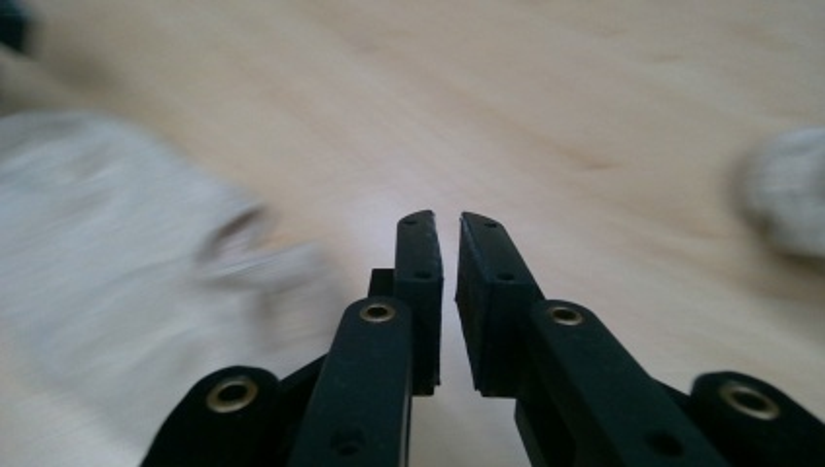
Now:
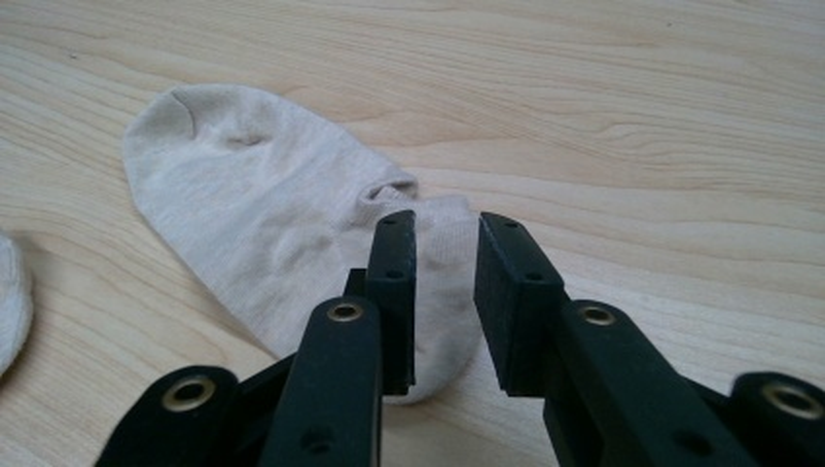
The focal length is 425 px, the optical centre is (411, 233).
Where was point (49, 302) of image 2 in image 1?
hidden
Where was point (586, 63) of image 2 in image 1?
out of view
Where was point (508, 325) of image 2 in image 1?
on the gripper
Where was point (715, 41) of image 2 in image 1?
out of view
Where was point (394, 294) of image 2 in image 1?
on the gripper
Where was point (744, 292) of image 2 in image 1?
out of view
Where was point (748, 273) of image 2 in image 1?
out of view
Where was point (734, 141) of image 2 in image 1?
out of view
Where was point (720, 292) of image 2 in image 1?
out of view
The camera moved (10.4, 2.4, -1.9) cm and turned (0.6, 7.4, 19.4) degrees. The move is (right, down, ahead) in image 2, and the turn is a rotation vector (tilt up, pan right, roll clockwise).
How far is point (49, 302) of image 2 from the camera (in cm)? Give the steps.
Same point in image 1: hidden, so can't triangulate
Depth ≈ 14.9 cm
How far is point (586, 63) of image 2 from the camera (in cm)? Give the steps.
Same point in image 1: out of view, so can't triangulate
Depth ≈ 21.6 cm
